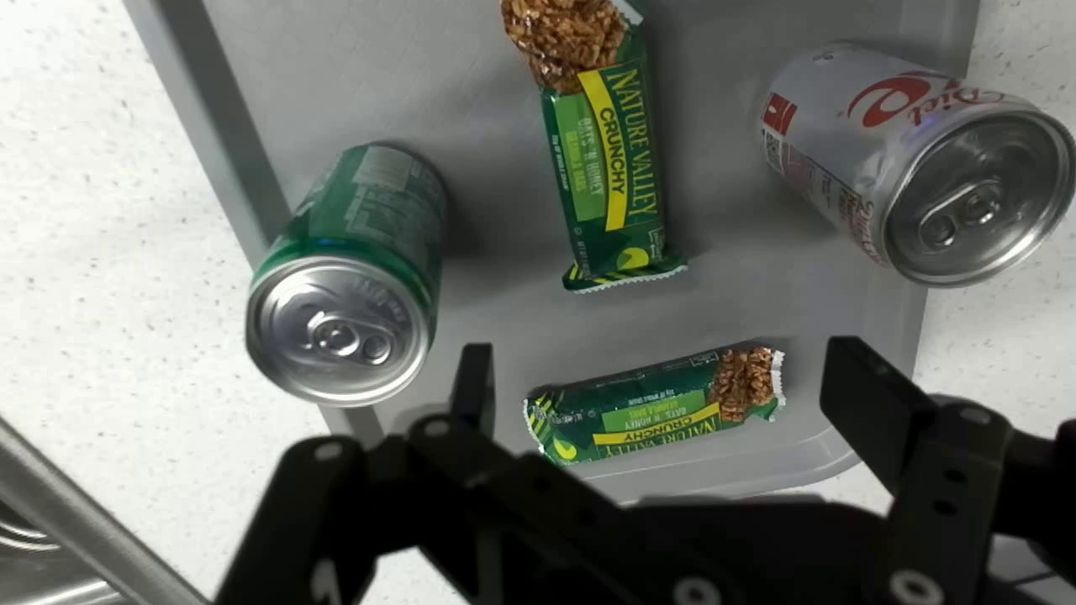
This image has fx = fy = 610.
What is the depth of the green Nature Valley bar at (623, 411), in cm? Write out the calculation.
True size: about 13.4 cm
Opposite edges: (530, 432), (781, 376)
Size in the image = sqrt((781 - 530)^2 + (432 - 376)^2) = 257 px
Distance = focal length * true size / size in the image = 610 * 13.4 / 257 = 31.8 cm
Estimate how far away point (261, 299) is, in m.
0.177
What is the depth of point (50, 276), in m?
0.285
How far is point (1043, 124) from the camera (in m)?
0.164
